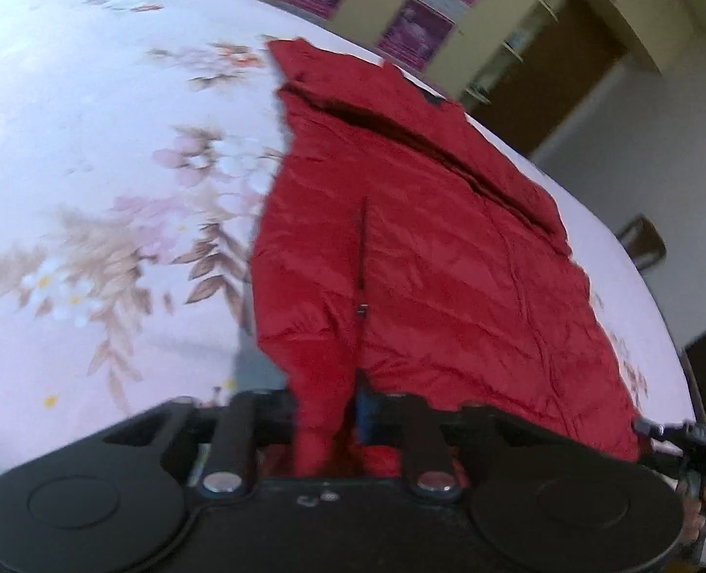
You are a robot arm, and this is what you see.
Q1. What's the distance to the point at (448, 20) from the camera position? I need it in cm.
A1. 190.1 cm

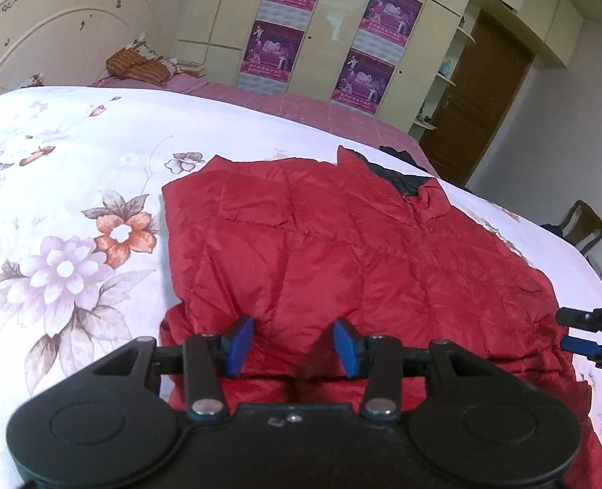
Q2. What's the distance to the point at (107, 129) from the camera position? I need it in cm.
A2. 28.7 cm

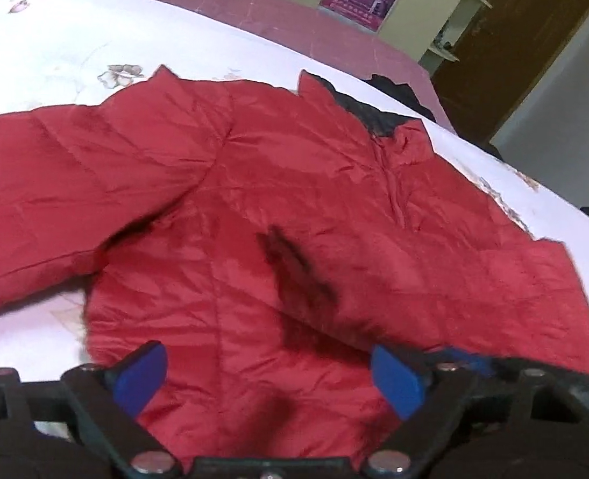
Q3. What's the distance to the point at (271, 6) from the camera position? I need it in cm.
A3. 147.6 cm

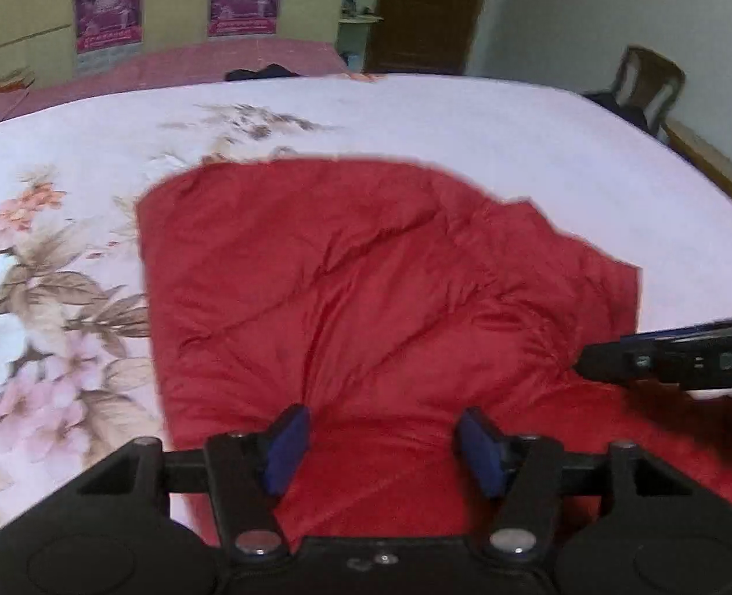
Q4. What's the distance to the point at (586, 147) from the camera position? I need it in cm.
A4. 53.1 cm

